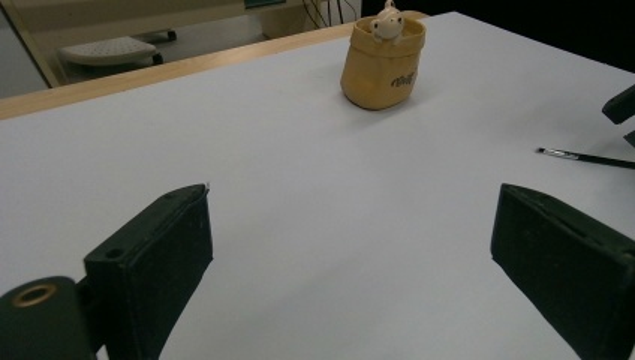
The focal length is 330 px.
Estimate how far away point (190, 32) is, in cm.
211.4
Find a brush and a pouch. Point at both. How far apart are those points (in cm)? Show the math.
Brush: at (584, 158), depth: about 31.2 cm
Pouch: at (382, 68), depth: about 32.8 cm
Offset across the image: about 21.4 cm
Depth offset = 32.8 - 31.2 = 1.6 cm
Distance = sqrt(offset across the image^2 + depth offset^2) = sqrt(21.4^2 + 1.6^2) = 21.5 cm
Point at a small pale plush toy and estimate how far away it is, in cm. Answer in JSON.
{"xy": [388, 23], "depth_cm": 29.3}
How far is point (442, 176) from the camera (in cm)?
28.8
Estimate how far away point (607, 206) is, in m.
0.27
